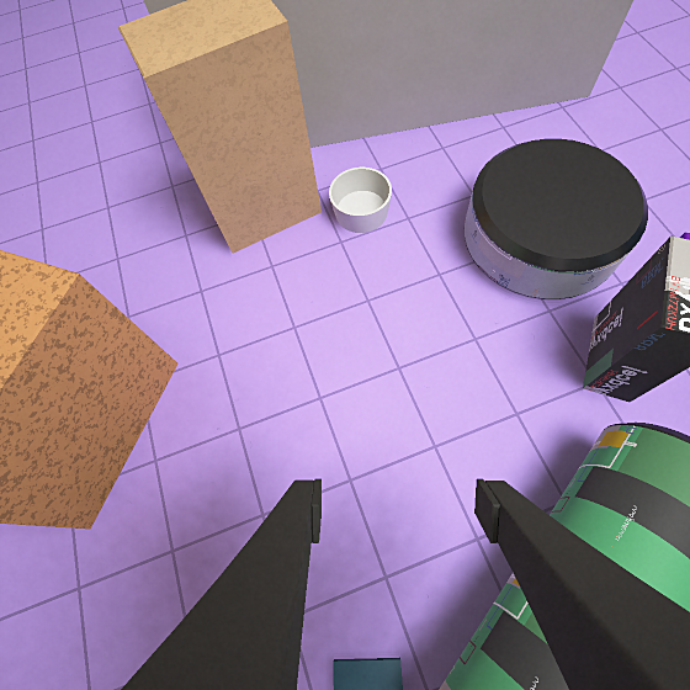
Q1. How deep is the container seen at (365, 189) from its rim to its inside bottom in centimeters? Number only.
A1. 1.6

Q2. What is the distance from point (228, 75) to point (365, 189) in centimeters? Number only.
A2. 11.3

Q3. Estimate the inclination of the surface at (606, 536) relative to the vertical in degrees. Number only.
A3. 57

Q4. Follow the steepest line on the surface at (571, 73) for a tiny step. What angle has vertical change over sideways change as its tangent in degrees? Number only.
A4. 90

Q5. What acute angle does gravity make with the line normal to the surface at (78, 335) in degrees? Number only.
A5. 90

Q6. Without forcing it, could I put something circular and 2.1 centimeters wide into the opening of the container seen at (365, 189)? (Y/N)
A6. Y

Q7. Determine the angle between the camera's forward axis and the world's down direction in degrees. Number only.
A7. 24

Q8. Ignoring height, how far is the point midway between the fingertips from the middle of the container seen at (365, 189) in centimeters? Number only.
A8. 17.3

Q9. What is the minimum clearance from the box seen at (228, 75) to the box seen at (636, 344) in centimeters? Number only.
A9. 16.4

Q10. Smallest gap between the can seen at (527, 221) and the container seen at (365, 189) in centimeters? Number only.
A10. 4.3

